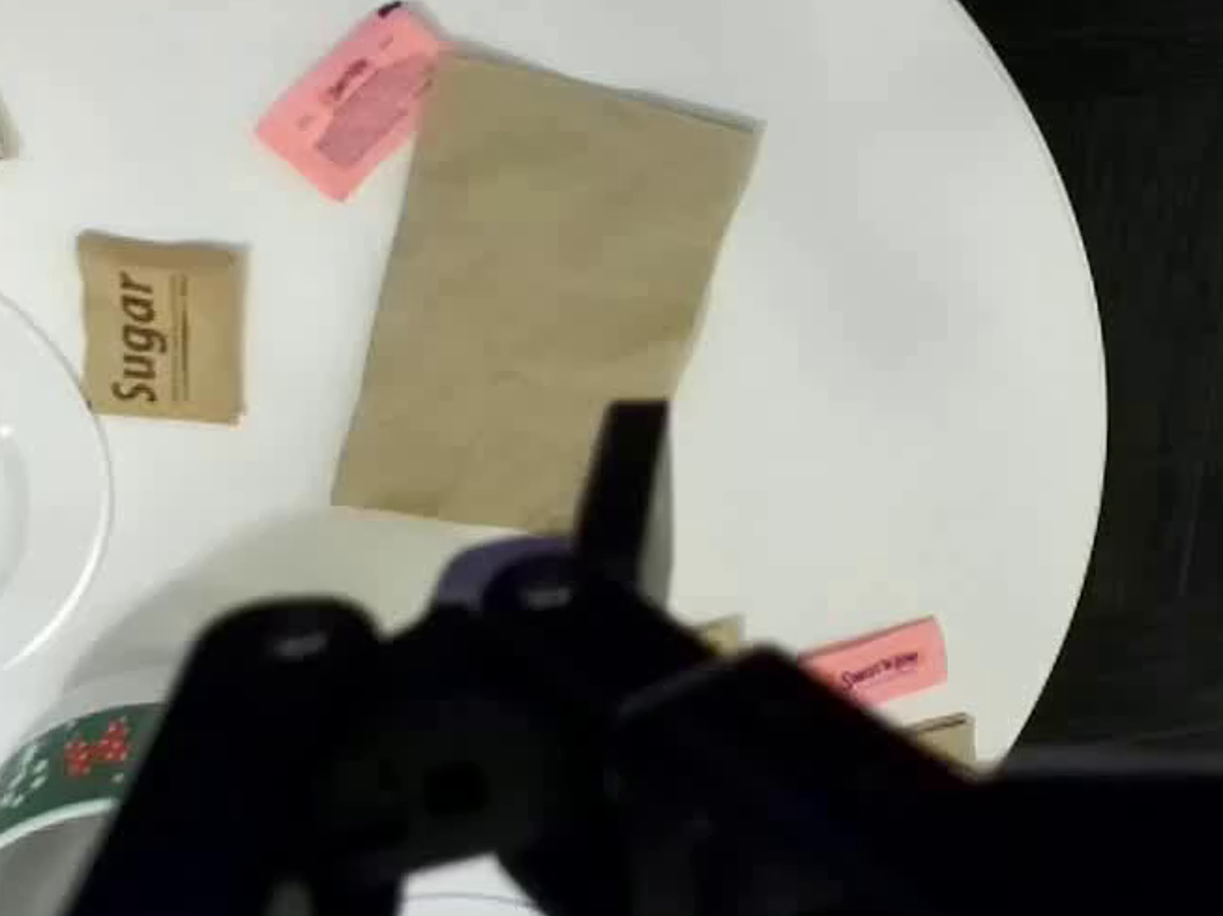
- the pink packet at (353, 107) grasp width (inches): 1.4
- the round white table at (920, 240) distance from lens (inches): 19.4
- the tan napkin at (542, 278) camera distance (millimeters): 460
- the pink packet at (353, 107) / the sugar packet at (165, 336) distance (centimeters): 9.7
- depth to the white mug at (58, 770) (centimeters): 41.8
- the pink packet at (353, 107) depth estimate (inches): 16.8
